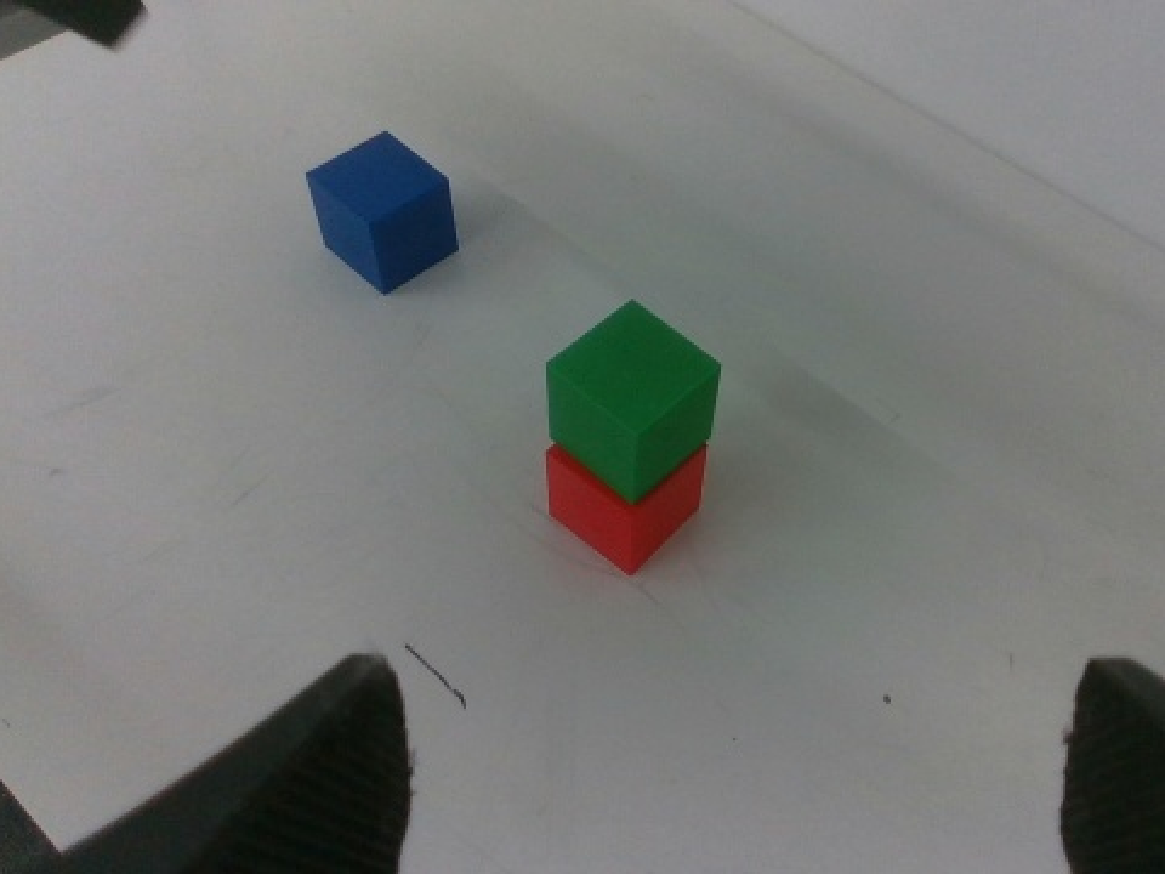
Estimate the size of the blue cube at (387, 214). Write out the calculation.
Real size ~ 6.8 cm
Edge pixels: (354, 150), (418, 272)
Size in pixels = sqrt((418 - 354)**2 + (272 - 150)**2) = 138 px
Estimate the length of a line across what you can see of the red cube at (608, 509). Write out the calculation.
Real size ~ 6.6 cm
Edge pixels: (548, 509), (694, 511)
Size in pixels = sqrt((694 - 548)**2 + (511 - 509)**2) = 146 px
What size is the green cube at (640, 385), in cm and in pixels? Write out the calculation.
Real size ~ 6.9 cm
Edge pixels: (578, 460), (682, 335)
Size in pixels = sqrt((682 - 578)**2 + (460 - 335)**2) = 163 px
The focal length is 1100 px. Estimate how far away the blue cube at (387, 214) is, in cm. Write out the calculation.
Distance = focal length * real size / size in pixels = 1100 * 6.8 / 138 = 54.2 cm
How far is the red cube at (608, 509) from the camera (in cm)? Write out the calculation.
Distance = focal length * real size / size in pixels = 1100 * 6.6 / 146 = 49.7 cm
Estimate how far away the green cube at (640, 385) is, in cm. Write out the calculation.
Distance = focal length * real size / size in pixels = 1100 * 6.9 / 163 = 46.6 cm
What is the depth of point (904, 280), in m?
0.60
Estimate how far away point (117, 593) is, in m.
0.47
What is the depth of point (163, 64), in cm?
66.2
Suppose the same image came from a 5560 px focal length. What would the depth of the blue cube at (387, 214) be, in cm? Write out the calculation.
Distance = focal length * real size / size in pixels = 5560 * 6.8 / 138 = 274.0 cm
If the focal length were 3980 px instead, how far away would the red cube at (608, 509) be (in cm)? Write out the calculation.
Distance = focal length * real size / size in pixels = 3980 * 6.6 / 146 = 179.9 cm
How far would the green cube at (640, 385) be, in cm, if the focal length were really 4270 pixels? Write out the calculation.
Distance = focal length * real size / size in pixels = 4270 * 6.9 / 163 = 180.8 cm
